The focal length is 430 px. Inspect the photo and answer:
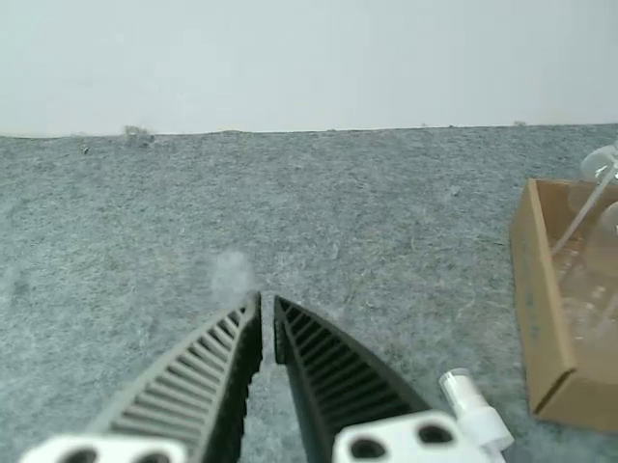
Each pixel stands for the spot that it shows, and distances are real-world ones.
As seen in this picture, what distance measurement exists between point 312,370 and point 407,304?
0.690ft

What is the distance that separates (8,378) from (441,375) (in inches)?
10.37

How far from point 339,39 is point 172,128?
198 mm

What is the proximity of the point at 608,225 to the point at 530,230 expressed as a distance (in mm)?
62

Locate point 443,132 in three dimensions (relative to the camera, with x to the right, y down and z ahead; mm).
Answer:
(142, -105, 456)

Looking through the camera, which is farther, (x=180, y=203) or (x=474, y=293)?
(x=180, y=203)

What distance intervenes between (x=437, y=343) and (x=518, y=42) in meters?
0.300

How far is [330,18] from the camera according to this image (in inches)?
15.50

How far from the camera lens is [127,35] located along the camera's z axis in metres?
0.408

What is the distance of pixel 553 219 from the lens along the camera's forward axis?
31.3 centimetres

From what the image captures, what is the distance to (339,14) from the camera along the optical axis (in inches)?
15.42

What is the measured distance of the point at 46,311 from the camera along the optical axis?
11.99 inches

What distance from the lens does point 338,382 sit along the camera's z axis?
0.308ft

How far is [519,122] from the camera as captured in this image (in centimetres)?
45.8

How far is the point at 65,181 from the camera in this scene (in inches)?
16.36

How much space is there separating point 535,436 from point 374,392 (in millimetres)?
193

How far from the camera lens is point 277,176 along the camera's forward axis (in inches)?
16.18

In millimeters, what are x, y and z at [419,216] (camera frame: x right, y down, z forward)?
(93, -14, 362)

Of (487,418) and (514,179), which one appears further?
(514,179)

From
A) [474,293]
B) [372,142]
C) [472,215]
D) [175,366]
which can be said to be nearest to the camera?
[175,366]

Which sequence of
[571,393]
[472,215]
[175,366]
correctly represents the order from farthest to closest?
1. [472,215]
2. [571,393]
3. [175,366]

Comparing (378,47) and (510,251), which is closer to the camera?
(510,251)

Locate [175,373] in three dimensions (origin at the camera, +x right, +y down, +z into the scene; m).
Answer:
(-0.028, 0.030, 0.093)
